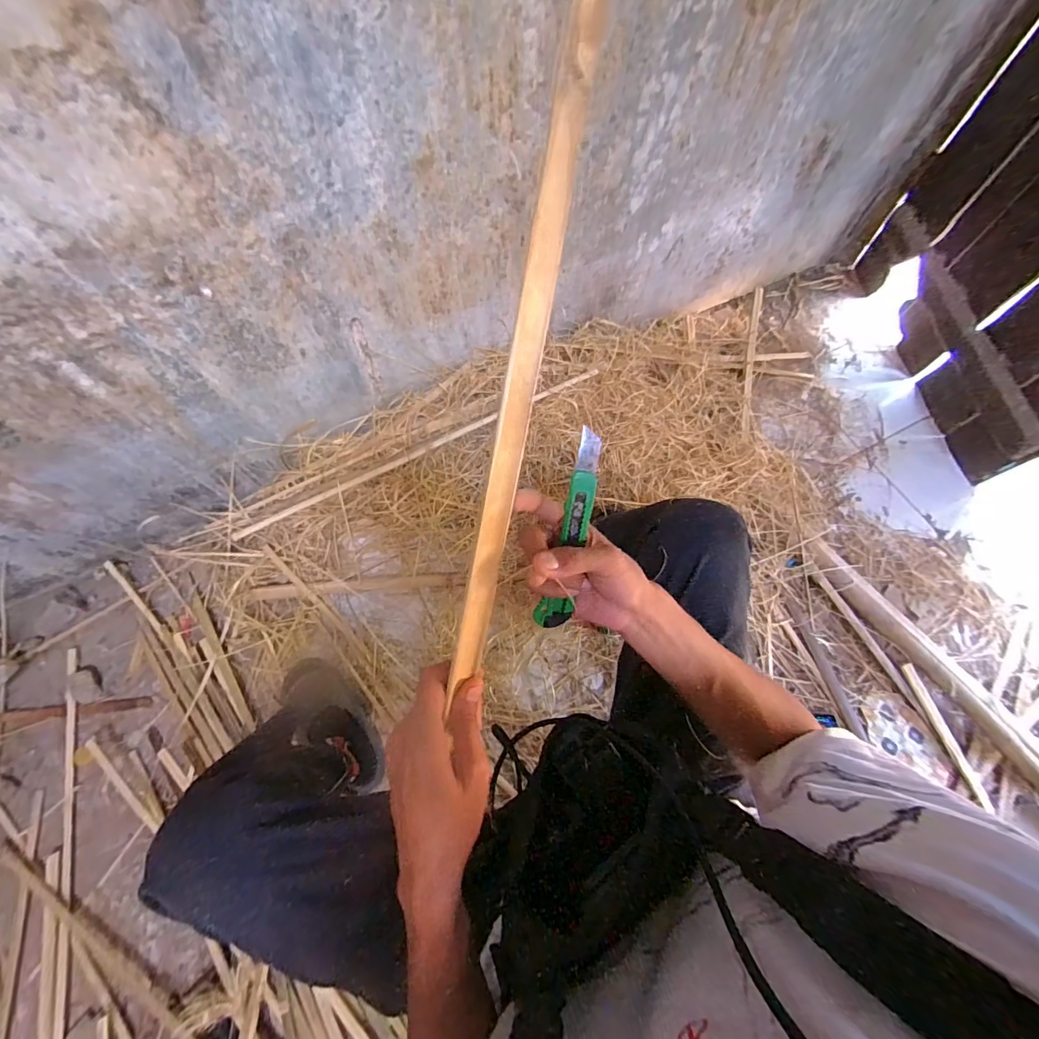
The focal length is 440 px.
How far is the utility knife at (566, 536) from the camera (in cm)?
37.4
